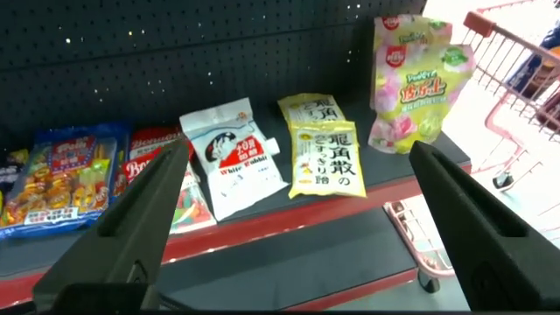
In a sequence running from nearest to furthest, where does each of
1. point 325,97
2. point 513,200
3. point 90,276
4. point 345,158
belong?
point 90,276, point 345,158, point 325,97, point 513,200

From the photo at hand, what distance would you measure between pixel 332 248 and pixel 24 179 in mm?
727

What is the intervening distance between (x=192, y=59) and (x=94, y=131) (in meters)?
0.24

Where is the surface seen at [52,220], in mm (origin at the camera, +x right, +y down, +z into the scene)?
(-348, 87, 437)

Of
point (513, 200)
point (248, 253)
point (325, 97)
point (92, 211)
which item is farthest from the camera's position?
point (513, 200)

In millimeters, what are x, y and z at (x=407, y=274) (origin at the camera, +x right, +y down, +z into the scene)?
(366, 321, 825)

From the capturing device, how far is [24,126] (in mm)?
547

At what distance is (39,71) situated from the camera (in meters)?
0.49

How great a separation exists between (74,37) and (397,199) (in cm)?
63.9

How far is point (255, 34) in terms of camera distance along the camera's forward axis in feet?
1.82

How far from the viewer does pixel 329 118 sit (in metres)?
0.61

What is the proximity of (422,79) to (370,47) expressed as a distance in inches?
7.85

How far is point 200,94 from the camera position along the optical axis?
60.9 cm

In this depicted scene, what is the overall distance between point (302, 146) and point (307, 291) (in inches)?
17.30

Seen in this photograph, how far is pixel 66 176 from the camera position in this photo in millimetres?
490

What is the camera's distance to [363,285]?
791 mm

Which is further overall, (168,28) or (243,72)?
(243,72)

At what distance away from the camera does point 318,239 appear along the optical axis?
862 millimetres

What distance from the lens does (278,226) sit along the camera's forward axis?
0.50 meters

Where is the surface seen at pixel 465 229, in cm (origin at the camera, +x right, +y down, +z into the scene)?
(5.9, 2.1, 9.1)

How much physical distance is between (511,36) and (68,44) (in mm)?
745

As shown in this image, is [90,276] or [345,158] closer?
[90,276]

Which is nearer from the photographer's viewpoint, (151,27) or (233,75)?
(151,27)
